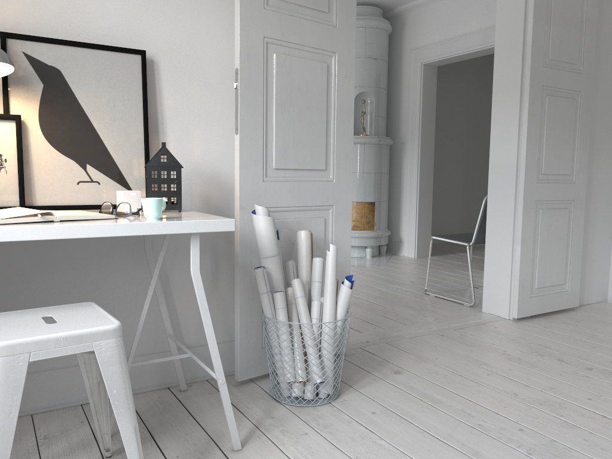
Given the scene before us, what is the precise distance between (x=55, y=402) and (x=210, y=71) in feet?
4.83

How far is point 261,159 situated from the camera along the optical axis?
89.1 inches

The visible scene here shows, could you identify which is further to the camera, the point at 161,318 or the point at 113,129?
the point at 161,318

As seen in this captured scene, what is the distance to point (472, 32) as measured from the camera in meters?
5.13

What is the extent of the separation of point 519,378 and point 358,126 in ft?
12.8

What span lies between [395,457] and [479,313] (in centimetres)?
205

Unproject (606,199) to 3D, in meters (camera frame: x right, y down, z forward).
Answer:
(2.20, -0.21, 3.89)

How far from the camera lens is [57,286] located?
2.03 meters

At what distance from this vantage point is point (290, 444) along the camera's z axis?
1803 mm

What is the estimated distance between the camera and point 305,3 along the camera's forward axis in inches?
92.2

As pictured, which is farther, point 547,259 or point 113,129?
point 547,259

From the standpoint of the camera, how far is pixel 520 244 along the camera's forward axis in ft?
10.9

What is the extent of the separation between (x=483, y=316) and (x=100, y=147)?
2608 millimetres

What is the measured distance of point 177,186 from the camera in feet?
6.20

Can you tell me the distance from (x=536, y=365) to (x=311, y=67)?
1.80 metres

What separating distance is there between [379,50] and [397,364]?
4.09m

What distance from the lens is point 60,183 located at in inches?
75.7

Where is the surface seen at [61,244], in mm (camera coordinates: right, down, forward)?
(-931, 63, 2020)

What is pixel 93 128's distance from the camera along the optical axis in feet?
6.49

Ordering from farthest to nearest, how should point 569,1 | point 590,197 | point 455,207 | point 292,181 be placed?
point 455,207 > point 590,197 > point 569,1 > point 292,181

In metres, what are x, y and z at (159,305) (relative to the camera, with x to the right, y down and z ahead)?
(-0.60, 0.32, 2.16)

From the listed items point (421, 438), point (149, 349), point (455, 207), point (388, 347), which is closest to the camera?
point (421, 438)

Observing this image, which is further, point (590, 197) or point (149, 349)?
point (590, 197)
